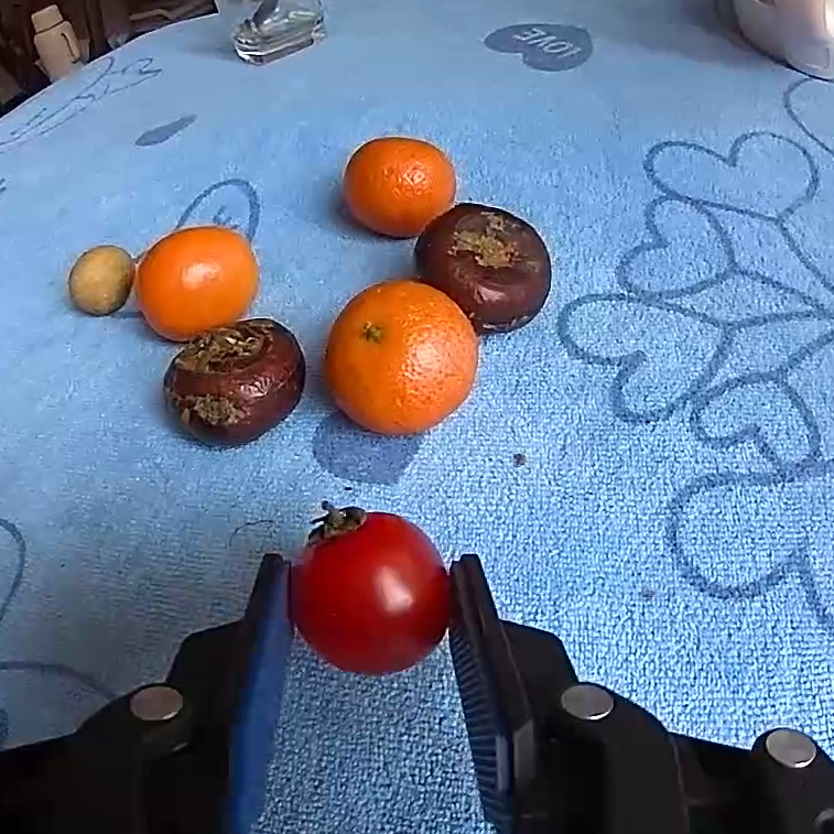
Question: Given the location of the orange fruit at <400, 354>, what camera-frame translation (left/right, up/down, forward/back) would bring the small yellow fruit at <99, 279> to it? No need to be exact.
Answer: Right by 107mm, down by 35mm, back by 73mm.

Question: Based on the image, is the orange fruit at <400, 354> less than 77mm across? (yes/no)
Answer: Yes.

